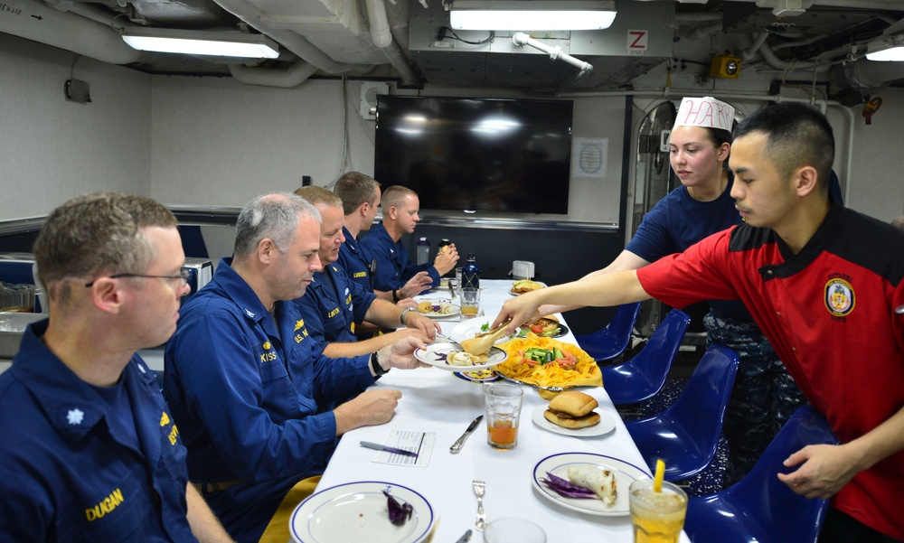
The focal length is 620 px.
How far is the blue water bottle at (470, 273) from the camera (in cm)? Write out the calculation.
Edges: (472, 253), (468, 289)
Real size ≈ 24.4 cm
Size in the image = sqrt((472 - 468)^2 + (289 - 253)^2) = 36 px
Depth = focal length * real size / size in the image = 620 * 24.4 / 36 = 420.2 cm
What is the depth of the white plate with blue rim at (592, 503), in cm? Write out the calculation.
Edges: (532, 469), (628, 494)
Real size ≈ 24.4 cm
Size in the image = sqrt((628 - 532)^2 + (494 - 469)^2) = 99 px
Depth = focal length * real size / size in the image = 620 * 24.4 / 99 = 152.8 cm
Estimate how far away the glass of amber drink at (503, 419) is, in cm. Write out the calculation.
Edges: (502, 382), (502, 449)
Real size ≈ 18.4 cm
Size in the image = 449 - 382 = 67 px
Depth = focal length * real size / size in the image = 620 * 18.4 / 67 = 170.3 cm
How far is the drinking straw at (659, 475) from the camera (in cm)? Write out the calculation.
Edges: (661, 459), (656, 493)
Real size ≈ 6.1 cm
Size in the image = sqrt((661 - 656)^2 + (493 - 459)^2) = 34 px
Depth = focal length * real size / size in the image = 620 * 6.1 / 34 = 111.2 cm
